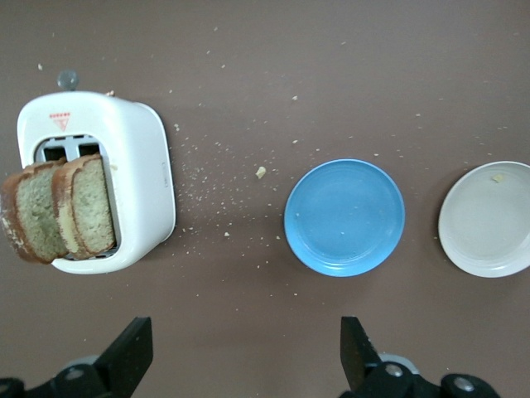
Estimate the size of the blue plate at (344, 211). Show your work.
True size ≈ 19.8 cm
Edges: (284, 218), (404, 218)
Size in the image = 404 − 284 = 120 px
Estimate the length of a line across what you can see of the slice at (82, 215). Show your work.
True size ≈ 10.3 cm
Edges: (73, 160), (90, 257)
Size in the image = √((90 − 73)² + (257 − 160)²) = 98 px
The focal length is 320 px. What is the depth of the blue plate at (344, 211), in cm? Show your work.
Distance from the camera = focal length × true size / size in the image = 320 × 19.8 / 120 = 52.8 cm
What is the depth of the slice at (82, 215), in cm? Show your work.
Distance from the camera = focal length × true size / size in the image = 320 × 10.3 / 98 = 33.6 cm
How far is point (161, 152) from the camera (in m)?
0.486
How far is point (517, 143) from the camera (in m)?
0.529
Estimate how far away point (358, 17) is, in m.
0.497
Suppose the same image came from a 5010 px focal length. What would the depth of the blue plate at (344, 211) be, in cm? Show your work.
Distance from the camera = focal length × true size / size in the image = 5010 × 19.8 / 120 = 826.6 cm
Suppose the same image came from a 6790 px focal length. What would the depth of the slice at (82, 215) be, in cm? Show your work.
Distance from the camera = focal length × true size / size in the image = 6790 × 10.3 / 98 = 713.6 cm
